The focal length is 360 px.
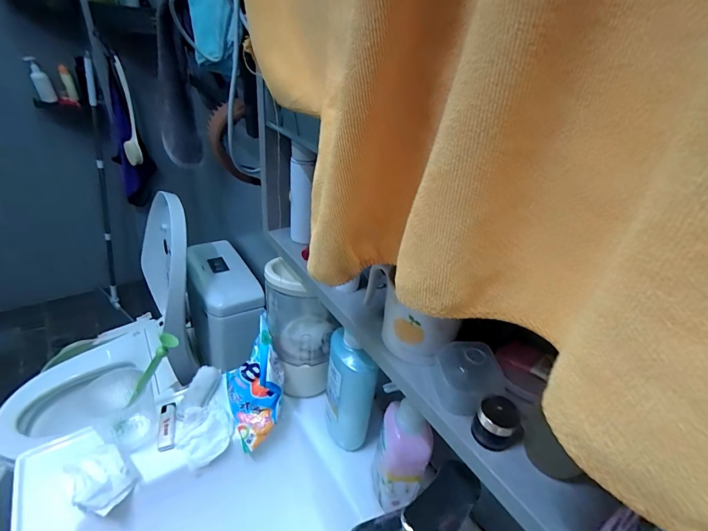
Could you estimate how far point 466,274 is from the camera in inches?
7.23

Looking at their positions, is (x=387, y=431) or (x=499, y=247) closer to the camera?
(x=499, y=247)

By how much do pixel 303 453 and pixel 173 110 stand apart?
3.585 ft

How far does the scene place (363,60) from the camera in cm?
17.6

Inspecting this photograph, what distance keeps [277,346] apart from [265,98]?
0.373 metres

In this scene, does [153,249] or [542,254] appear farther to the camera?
[153,249]

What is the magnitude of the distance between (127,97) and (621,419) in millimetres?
1613

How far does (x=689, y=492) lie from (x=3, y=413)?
1.398 m

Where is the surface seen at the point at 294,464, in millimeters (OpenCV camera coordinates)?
(-102, 343, 628)

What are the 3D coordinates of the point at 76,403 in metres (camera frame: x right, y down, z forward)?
(-0.802, 0.397, 1.050)

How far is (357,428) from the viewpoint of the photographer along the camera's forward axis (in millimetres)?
564

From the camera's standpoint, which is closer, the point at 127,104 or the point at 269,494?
the point at 269,494

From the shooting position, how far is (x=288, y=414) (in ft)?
2.098

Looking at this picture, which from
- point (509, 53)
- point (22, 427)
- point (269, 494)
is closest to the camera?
point (509, 53)

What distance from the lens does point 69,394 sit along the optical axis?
106.3 cm

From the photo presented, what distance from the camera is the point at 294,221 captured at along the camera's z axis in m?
0.505

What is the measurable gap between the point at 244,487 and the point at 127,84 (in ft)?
4.306

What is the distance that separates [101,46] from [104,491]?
137.8cm

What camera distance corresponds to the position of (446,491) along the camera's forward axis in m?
0.369

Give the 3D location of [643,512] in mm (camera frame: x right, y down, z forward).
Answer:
(96, 82, 120)

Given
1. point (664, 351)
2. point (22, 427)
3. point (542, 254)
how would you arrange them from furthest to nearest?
point (22, 427), point (542, 254), point (664, 351)

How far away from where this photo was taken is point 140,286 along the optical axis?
1.971 meters

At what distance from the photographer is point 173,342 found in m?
0.503
